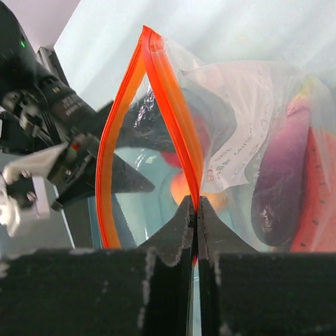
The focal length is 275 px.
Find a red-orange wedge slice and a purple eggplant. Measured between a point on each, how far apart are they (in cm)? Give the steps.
Red-orange wedge slice: pixel (332, 196), depth ≈ 29.0 cm
Purple eggplant: pixel (283, 182), depth ≈ 30.8 cm
Gap across the image ≈ 4.9 cm
Depth gap = 30.8 - 29.0 = 1.8 cm
Total distance = √(gap across the image² + depth gap²) = √(4.9² + 1.8²) = 5.2 cm
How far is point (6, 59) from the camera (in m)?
0.196
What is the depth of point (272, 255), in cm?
3.4
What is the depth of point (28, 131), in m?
0.256
